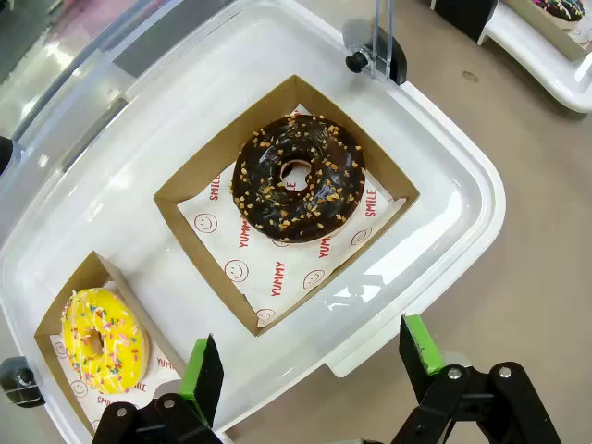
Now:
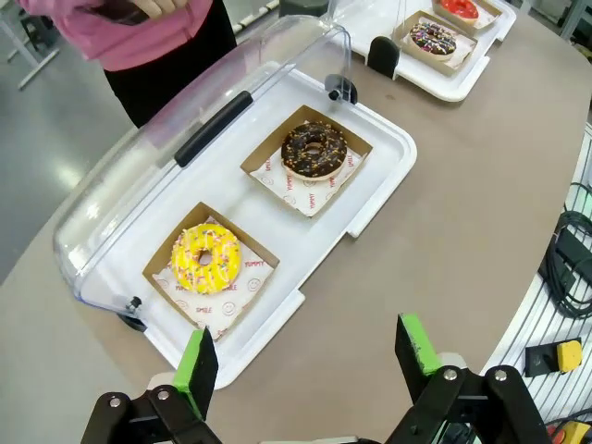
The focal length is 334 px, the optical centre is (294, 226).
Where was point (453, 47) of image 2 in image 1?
[581, 12]
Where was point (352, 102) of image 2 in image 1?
[395, 79]
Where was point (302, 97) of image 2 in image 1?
[301, 53]
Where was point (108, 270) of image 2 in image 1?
[13, 309]
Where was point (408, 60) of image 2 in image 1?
[507, 16]
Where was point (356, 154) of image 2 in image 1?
[385, 193]
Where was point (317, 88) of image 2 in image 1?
[330, 40]
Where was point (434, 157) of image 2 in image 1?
[530, 218]
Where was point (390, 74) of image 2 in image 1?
[475, 33]
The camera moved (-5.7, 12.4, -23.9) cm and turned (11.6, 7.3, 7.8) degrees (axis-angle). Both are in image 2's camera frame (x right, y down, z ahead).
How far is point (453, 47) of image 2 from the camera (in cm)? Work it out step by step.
Same point in image 1: (581, 12)
Lens distortion: too large to triangulate
Depth by eye ≈ 51.5 cm
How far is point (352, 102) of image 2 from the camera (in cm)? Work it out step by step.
Same point in image 1: (395, 79)
Lens distortion: too large to triangulate
Depth by eye ≈ 48.3 cm
